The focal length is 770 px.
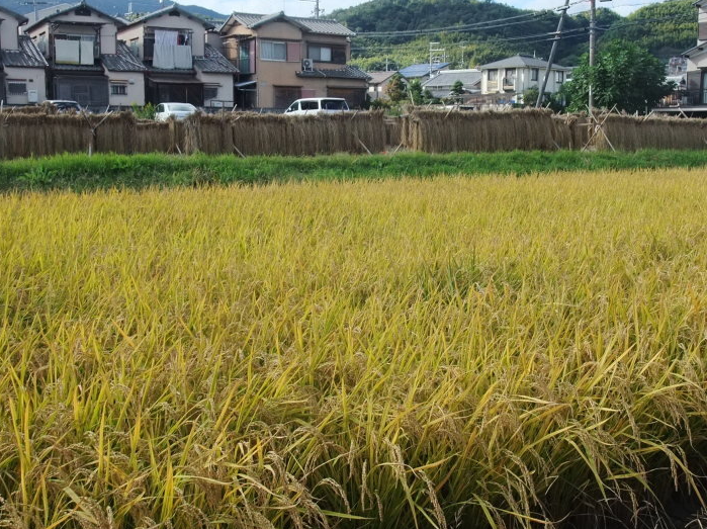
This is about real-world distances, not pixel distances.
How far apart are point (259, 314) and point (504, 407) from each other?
1269 mm

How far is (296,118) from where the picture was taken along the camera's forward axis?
1473cm

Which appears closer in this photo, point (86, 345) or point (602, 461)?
point (602, 461)

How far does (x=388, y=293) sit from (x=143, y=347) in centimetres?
118

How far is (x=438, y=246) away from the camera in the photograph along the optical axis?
4.66m

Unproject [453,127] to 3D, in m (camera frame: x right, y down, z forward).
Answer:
(2.10, -2.86, 15.83)

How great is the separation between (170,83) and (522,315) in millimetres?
34383

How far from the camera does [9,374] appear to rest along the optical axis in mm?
2350

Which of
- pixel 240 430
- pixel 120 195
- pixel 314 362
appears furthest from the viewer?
pixel 120 195

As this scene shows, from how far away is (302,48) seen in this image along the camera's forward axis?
124 feet

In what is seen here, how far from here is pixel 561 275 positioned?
3.93 metres

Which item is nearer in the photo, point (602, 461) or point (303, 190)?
point (602, 461)

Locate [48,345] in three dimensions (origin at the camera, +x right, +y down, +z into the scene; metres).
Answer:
(-1.06, 0.28, 2.78)

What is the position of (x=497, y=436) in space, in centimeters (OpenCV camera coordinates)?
(41, 49, 218)

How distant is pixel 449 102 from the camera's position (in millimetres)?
41092

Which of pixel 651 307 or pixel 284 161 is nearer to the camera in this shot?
pixel 651 307

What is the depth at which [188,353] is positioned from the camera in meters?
2.60

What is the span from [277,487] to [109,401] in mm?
636

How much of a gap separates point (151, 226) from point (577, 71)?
2971 cm

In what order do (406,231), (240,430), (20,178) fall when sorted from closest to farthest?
1. (240,430)
2. (406,231)
3. (20,178)

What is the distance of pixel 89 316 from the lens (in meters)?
3.09

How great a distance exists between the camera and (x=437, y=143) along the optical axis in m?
15.7

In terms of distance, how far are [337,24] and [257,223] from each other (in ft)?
123
